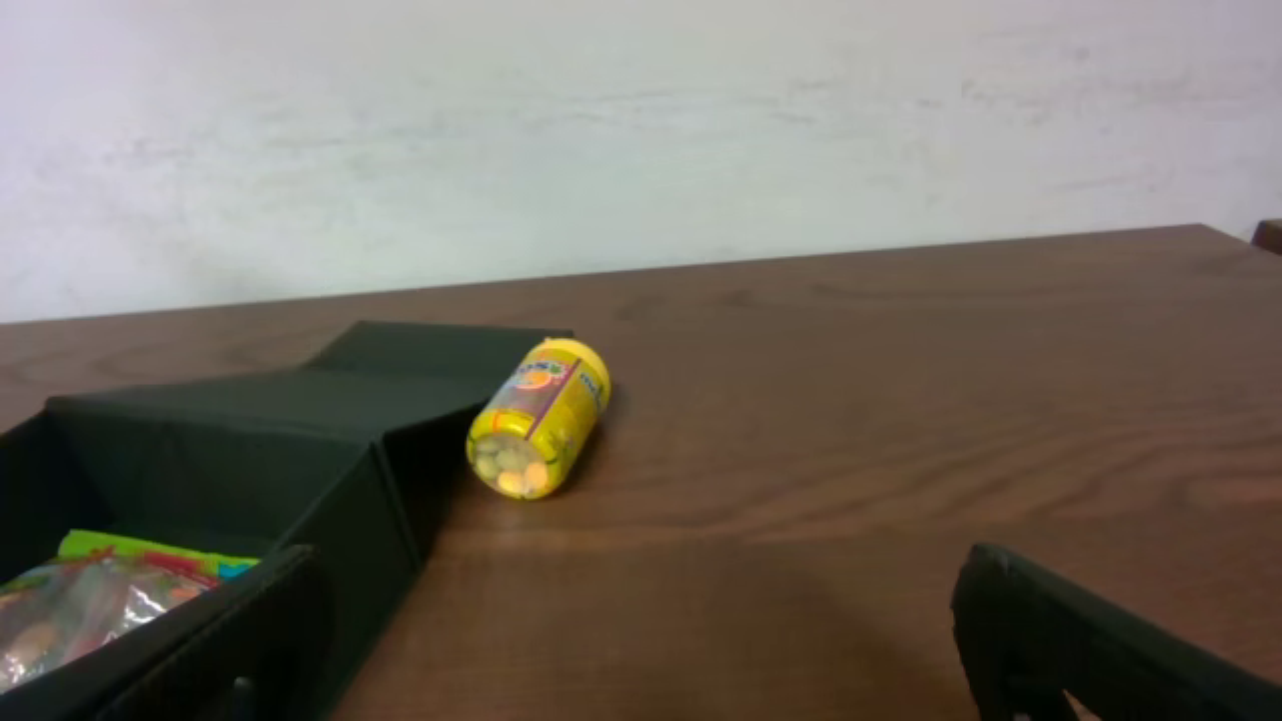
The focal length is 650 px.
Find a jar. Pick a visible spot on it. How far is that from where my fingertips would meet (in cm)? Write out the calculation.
Where the fingertips would meet: pixel (633, 596), depth ~ 9.5 cm
Jar: pixel (539, 417), depth ~ 33.1 cm
Ahead = object depth - fingertip depth = 33.1 - 9.5 = 23.6 cm
Right of the fingertips ~ -4.8 cm
Down from the fingertips ~ -0.5 cm
Total distance = sqrt(ahead**2 + right**2 + down**2) = sqrt(23.6**2 + (-4.8)**2 + (-0.5)**2) = 24.1 cm
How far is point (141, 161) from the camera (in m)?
0.564
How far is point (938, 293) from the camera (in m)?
0.516
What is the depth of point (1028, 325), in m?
0.464
